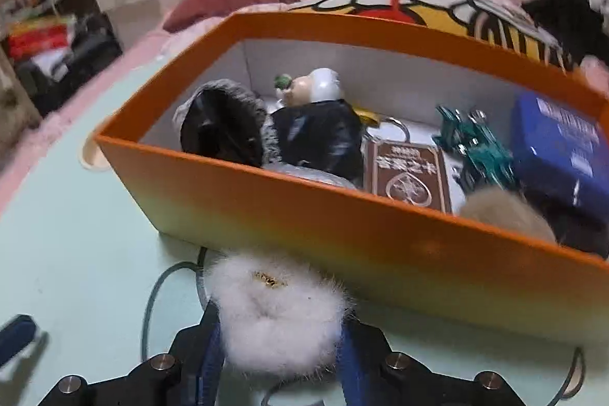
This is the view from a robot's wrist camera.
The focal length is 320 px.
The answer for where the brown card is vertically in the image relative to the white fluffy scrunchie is up.
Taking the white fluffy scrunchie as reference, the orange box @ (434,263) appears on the right side in the photo.
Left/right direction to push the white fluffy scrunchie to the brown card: right.
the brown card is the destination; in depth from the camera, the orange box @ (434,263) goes farther
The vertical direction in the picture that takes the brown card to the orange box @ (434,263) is down.
